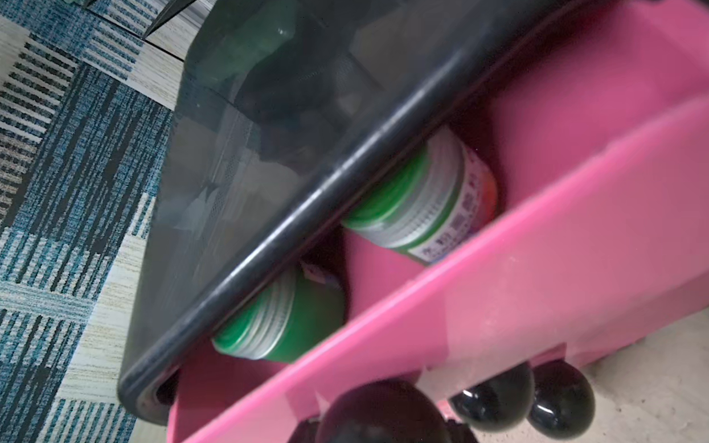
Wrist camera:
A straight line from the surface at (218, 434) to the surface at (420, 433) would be 5.2 centimeters long.
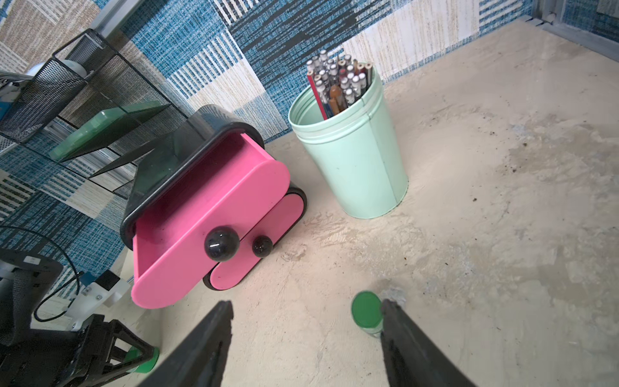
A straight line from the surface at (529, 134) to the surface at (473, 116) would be 7.3 centimeters long.
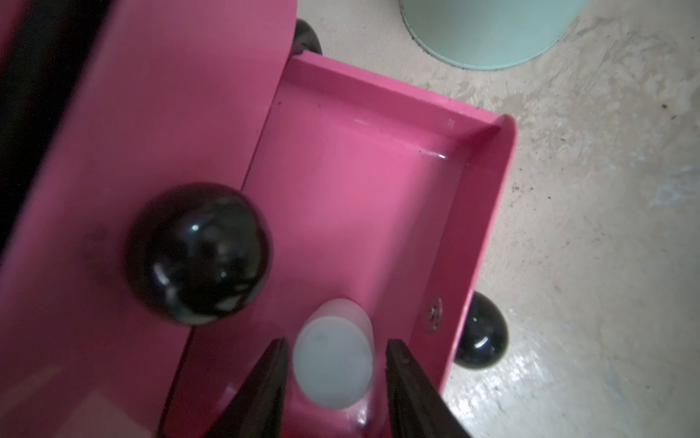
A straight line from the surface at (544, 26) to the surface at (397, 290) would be 13.1 centimeters long.
